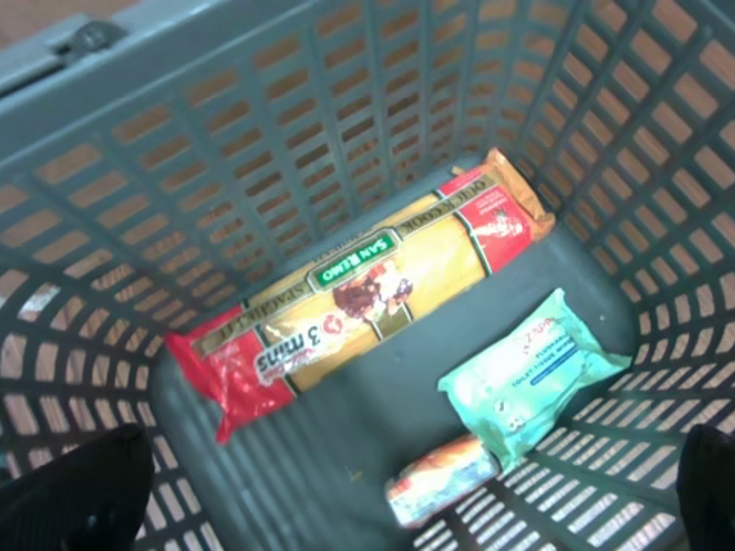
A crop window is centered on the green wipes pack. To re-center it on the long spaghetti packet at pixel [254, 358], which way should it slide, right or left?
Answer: left
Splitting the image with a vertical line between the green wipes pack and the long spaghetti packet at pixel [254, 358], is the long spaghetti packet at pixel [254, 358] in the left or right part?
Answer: left
